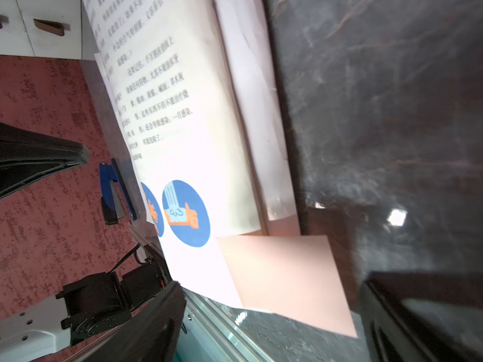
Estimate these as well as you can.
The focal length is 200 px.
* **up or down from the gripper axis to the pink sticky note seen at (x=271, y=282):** down
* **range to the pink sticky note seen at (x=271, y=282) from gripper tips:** 3.7 cm
